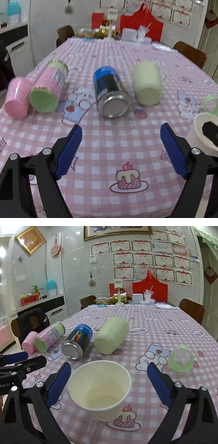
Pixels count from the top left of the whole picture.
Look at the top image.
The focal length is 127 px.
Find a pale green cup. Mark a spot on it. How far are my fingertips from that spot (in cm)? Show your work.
Where the fingertips would meet: at (120, 125), depth ≈ 13.1 cm
Pale green cup: at (147, 86), depth ≈ 25.9 cm
Forward = object depth − fingertip depth = 25.9 − 13.1 = 12.8 cm
Right of the fingertips ≈ 5.6 cm
Down from the fingertips ≈ -4.9 cm
Distance = √(forward² + right² + down²) = √(12.8² + 5.6² + (-4.9)²) = 14.8 cm
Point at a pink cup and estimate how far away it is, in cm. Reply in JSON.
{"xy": [17, 100], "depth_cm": 17.6}
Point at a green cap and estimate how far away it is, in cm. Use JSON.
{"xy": [48, 90], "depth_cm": 19.9}
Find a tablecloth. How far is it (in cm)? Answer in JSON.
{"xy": [111, 140], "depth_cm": 20.5}
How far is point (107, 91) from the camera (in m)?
0.217
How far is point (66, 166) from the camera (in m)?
0.072
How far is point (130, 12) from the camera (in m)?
1.127
